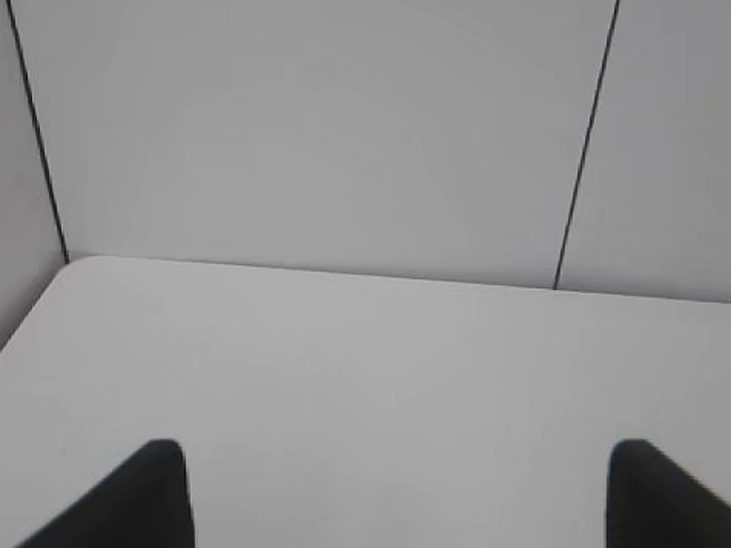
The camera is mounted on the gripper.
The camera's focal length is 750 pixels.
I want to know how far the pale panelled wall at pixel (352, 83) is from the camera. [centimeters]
52.4cm

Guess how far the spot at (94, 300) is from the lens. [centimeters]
57.9cm

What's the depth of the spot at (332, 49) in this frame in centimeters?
51.1cm

